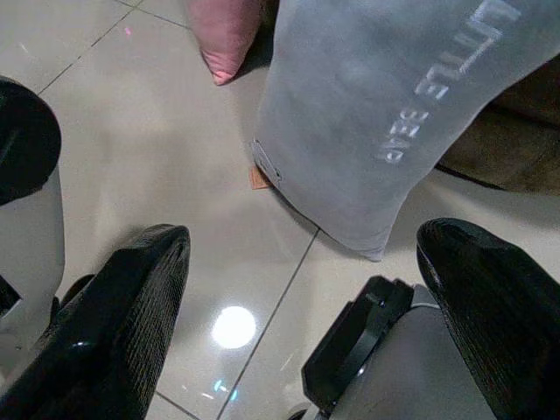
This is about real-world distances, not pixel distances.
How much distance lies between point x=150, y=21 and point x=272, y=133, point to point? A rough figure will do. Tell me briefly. Approximately 52cm.
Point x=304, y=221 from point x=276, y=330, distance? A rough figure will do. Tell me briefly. ~17cm
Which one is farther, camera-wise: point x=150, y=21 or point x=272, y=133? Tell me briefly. point x=150, y=21
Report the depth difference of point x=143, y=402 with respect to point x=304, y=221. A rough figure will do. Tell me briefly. Depth difference is -49cm.
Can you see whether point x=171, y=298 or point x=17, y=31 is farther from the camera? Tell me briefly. Point x=17, y=31, it's more distant.
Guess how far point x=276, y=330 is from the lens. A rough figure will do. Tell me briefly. The camera is 51cm from point x=276, y=330.
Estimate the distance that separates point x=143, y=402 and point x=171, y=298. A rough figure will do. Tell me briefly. roughly 2cm
